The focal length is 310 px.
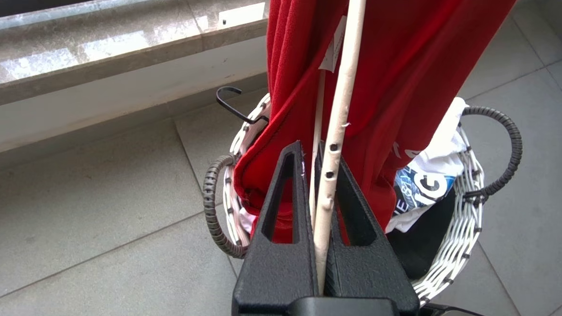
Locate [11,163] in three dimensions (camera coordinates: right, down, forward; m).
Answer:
(-0.568, 0.011, 0.649)

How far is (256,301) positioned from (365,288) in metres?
0.025

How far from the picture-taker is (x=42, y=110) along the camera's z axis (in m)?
0.530

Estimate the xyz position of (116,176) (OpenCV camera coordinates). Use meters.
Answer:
(-0.370, 0.042, 0.696)

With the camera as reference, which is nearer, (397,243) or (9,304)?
(397,243)

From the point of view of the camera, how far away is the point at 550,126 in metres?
0.998

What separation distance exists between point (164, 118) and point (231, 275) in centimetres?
40.2

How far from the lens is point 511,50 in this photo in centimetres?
106.6

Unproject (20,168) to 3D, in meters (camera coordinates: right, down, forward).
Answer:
(-0.559, 0.022, 0.661)

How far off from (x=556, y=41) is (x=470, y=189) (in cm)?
107.4

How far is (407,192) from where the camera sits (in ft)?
1.415

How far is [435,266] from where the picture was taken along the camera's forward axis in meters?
0.443

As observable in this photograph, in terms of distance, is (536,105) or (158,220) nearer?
(158,220)

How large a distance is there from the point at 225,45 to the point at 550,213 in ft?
3.336

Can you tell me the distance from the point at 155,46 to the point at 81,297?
51.8 cm

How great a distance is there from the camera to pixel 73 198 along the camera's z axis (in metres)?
0.665

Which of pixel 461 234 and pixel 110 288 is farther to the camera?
pixel 110 288

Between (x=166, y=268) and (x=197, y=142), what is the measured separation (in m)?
0.296

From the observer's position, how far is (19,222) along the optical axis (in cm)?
63.3

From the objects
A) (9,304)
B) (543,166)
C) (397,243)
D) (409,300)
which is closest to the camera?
(409,300)

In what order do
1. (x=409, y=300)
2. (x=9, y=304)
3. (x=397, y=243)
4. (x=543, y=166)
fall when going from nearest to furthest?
(x=409, y=300) → (x=397, y=243) → (x=9, y=304) → (x=543, y=166)

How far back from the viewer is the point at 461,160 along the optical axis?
0.472m

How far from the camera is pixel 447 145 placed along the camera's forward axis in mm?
459
